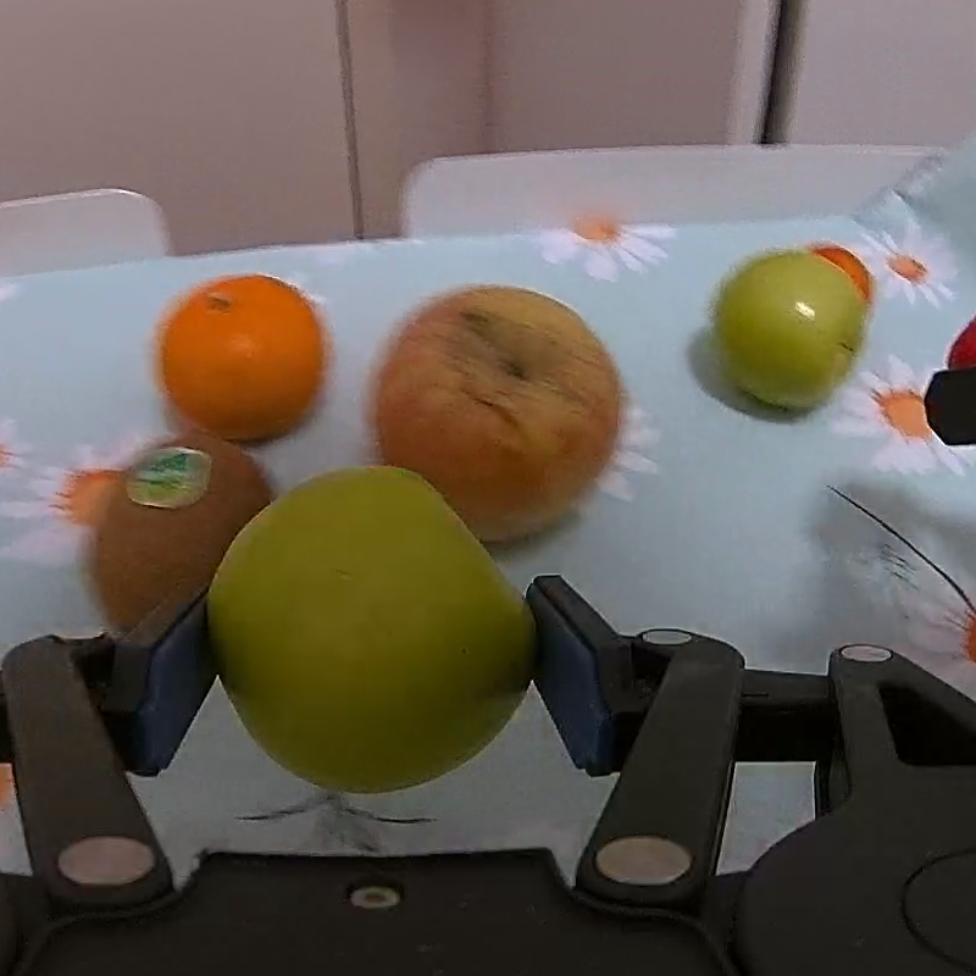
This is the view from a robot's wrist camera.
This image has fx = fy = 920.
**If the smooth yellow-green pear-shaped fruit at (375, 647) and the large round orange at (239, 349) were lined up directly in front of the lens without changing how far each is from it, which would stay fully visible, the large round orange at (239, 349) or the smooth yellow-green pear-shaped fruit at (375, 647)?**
The smooth yellow-green pear-shaped fruit.

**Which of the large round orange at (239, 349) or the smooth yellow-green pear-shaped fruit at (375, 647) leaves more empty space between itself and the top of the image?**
The smooth yellow-green pear-shaped fruit.

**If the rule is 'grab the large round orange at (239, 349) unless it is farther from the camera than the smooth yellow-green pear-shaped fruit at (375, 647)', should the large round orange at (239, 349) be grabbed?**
No.

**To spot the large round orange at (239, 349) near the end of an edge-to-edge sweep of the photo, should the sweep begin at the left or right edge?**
Right.

